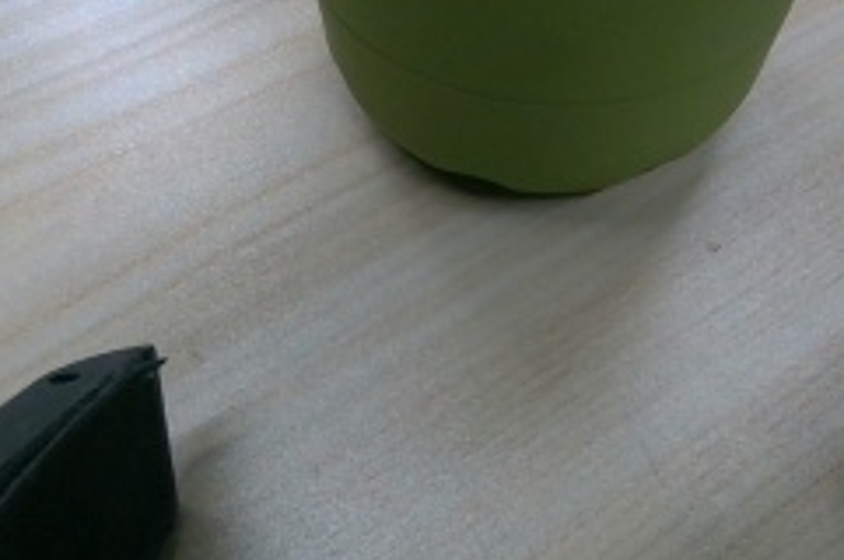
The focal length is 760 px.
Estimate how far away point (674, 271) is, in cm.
11.3
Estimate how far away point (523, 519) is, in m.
0.097
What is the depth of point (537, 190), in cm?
11.3
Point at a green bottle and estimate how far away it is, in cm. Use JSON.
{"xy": [551, 22], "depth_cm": 8.5}
